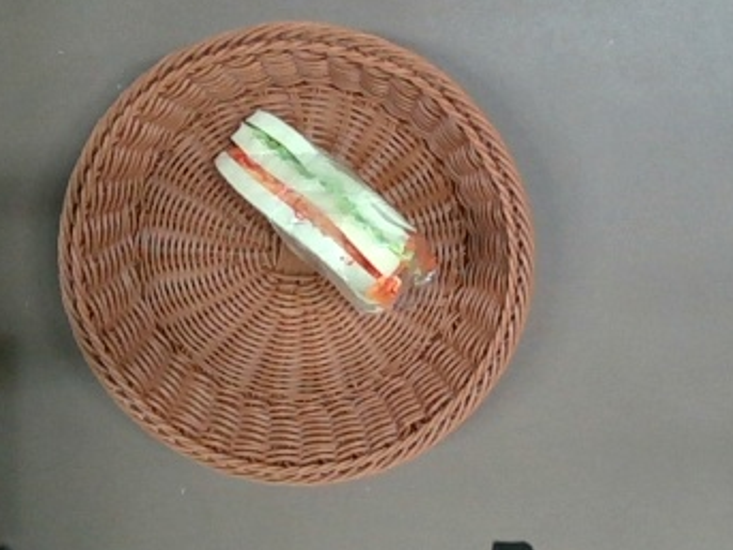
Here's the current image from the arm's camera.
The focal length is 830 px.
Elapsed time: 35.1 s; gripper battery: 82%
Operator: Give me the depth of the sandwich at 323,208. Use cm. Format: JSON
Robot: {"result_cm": 45.6}
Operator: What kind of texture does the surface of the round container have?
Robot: It has a woven texture with strands radiating out from the middle.
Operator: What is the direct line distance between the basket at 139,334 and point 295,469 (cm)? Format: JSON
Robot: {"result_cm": 13.5}
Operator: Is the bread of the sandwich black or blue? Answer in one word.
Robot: White
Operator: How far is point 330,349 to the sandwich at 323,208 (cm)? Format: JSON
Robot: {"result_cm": 14.0}
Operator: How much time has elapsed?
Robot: 35.1 seconds
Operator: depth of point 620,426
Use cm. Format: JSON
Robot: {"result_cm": 60.2}
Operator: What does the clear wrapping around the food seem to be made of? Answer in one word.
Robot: Plastic
